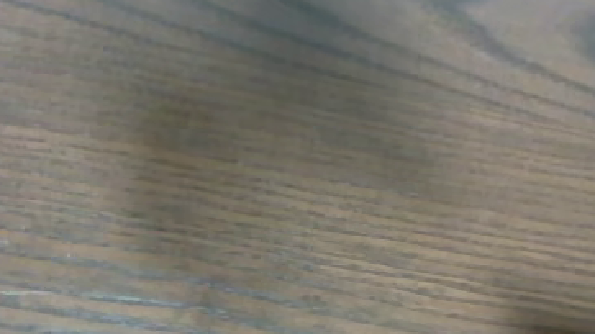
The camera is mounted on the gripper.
* **camera-to-spot at <227, 256> distance:** 0.242 m
* **the spot at <294, 321> camera range:** 0.240 m
* **the spot at <110, 49> camera distance:** 0.255 m
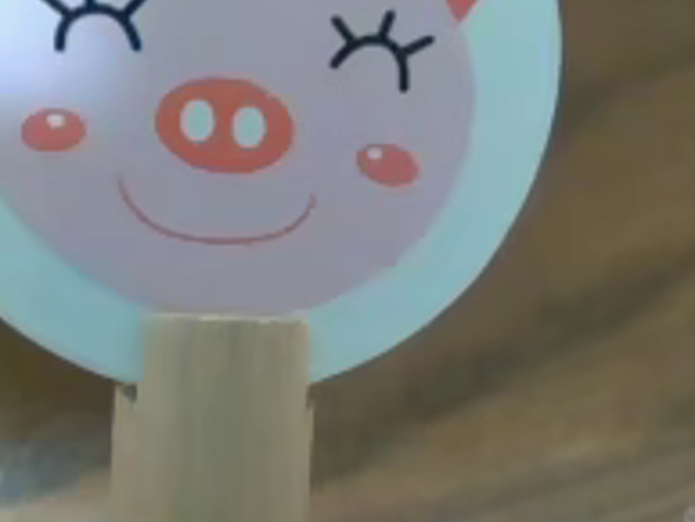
* **camera-to-spot at <243, 390> distance:** 0.084 m
* **the spot at <379, 387> camera range:** 0.155 m
* **the spot at <167, 487> camera distance:** 0.082 m
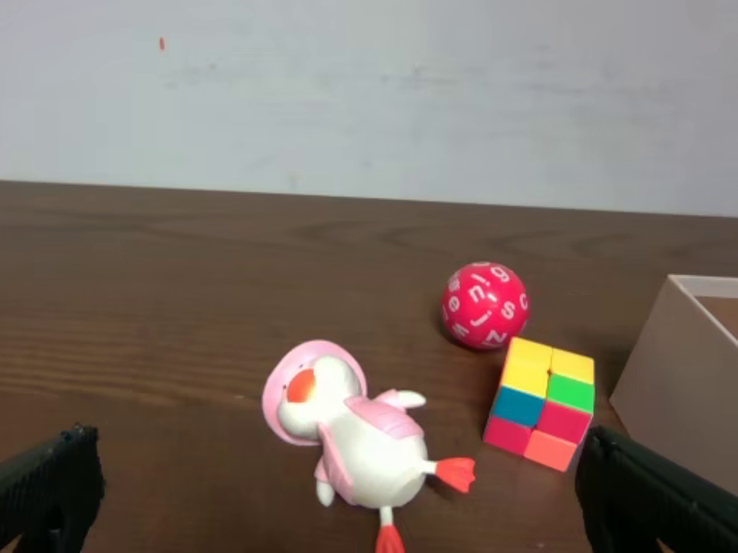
* **camera-to-spot at <335, 209> distance:** 0.581 m
* **the spot at <560, 480> camera range:** 0.293 m
* **the spot at <663, 291> camera distance:** 0.305 m
